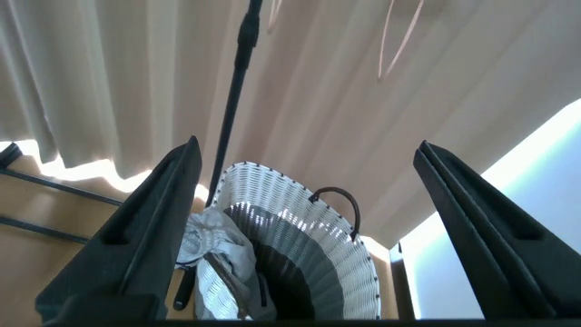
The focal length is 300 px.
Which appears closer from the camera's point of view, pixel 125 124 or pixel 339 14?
pixel 339 14

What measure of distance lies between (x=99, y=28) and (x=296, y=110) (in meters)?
0.540

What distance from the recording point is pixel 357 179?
1.118 metres

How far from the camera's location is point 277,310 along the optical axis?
3.025 ft

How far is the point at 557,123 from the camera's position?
2.497 ft

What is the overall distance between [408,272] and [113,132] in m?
1.179

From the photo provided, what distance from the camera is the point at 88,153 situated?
3.273 feet

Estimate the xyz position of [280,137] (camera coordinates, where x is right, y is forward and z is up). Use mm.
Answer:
(-29, 961, 89)

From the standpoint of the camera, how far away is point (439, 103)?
863 mm

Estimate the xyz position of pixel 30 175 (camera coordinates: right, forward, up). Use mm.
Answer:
(-840, 942, -35)

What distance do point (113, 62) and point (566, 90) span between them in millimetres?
1209

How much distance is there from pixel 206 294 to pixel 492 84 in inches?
35.69

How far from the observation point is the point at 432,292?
1.001 metres

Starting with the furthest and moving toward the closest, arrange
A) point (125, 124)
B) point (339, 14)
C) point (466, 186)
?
point (125, 124), point (339, 14), point (466, 186)

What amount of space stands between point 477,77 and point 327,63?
1.366 ft

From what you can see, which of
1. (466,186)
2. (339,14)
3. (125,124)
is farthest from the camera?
(125,124)

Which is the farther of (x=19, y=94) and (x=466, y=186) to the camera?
(x=19, y=94)

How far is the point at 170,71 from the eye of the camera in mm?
798

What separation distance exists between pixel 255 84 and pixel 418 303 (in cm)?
93.7

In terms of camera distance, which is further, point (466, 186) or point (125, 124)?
point (125, 124)

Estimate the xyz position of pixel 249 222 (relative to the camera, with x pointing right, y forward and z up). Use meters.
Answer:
(-0.121, 0.898, -0.177)

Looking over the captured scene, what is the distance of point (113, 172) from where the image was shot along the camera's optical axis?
1044 millimetres

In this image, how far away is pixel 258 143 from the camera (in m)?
0.979
